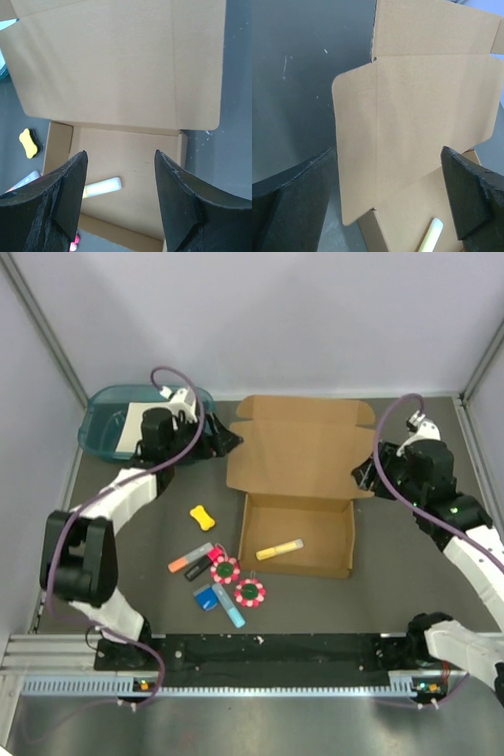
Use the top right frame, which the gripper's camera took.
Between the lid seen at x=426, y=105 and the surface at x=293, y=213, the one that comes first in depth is the surface at x=293, y=213.
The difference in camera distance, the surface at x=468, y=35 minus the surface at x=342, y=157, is 8.7 cm.
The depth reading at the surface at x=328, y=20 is 38.0 cm.
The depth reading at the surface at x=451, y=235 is 39.7 cm.
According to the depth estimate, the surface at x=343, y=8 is 40.8 cm from the camera.
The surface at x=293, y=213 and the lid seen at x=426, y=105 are 21.5 cm apart.
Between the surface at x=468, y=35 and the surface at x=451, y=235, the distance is 36.4 cm.
